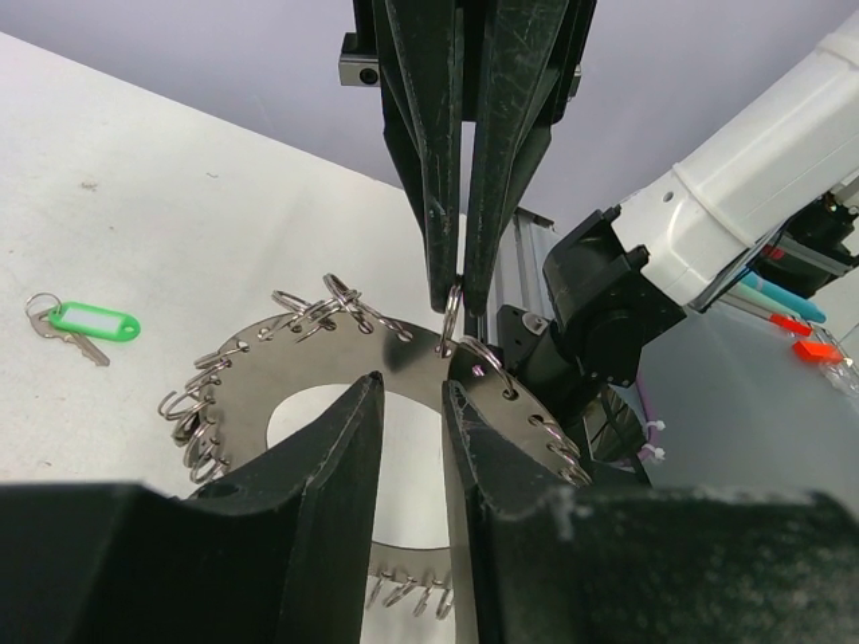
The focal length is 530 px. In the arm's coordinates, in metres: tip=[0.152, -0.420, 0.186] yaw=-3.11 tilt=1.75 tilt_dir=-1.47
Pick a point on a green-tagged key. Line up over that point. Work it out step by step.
Green-tagged key: at (73, 315)
Spot straight below the gripper: (283, 615)
Gap right in the picture ≈ -0.161 m
Gap up in the picture ≈ 0.138 m
Picture right, in the arm's axes = (cos(yaw), sin(yaw)) = (cos(-3.11), sin(-3.11)) = (-1.000, -0.032)
Picture up, in the arm's axes = (-sin(yaw), cos(yaw)) = (0.032, -1.000)
Move = gap right × picture right + gap up × picture up = -0.161 × (-1.000, -0.032) + 0.138 × (0.032, -1.000) = (0.165, -0.133) m
Goal = tip + move = (0.152, -0.420) + (0.165, -0.133) = (0.317, -0.553) m
Length of the move = √(0.165² + (-0.133)²) = 0.212 m
Already lined up (within 0.02 m)? 0.212 ≥ 0.02, so no
